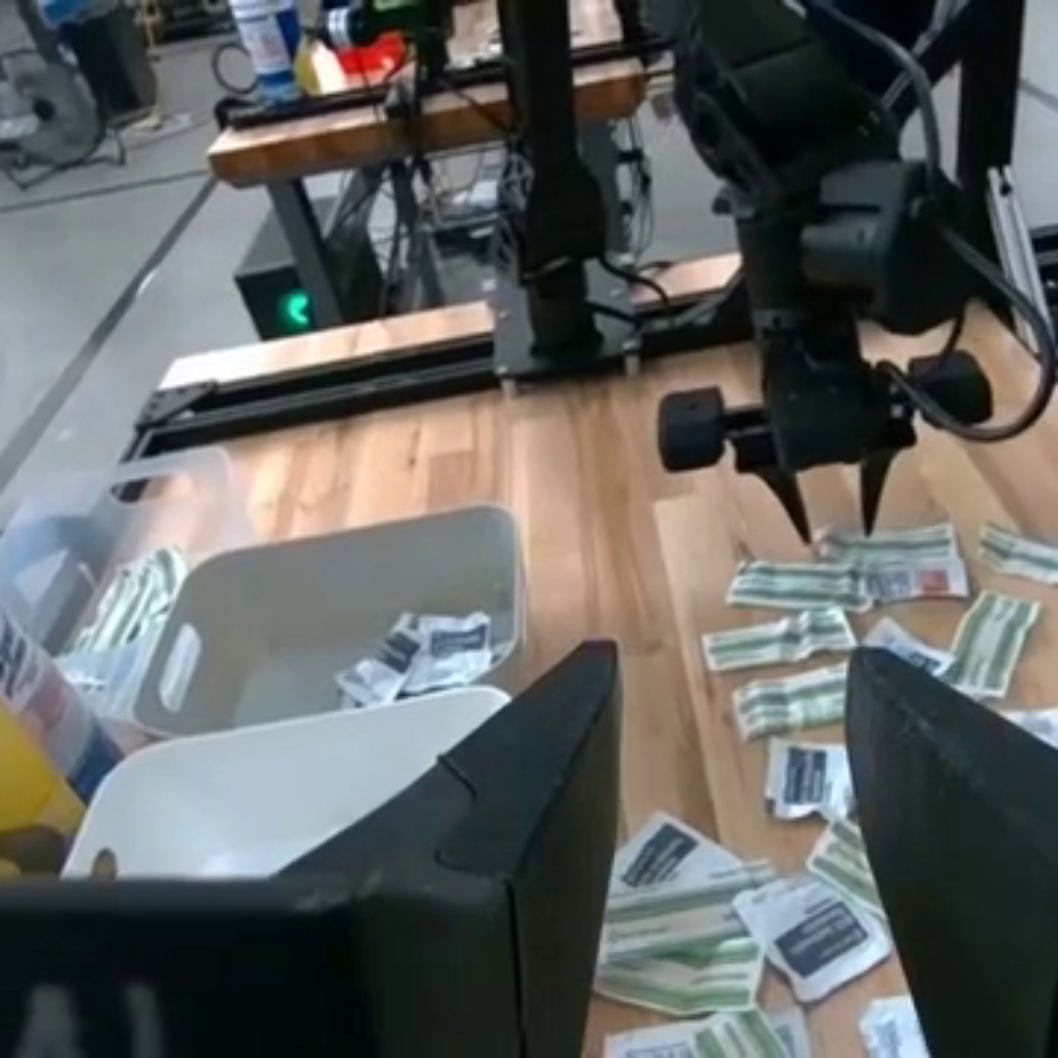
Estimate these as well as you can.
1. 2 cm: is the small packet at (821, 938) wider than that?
yes
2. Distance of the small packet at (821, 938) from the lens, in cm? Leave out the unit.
40.2
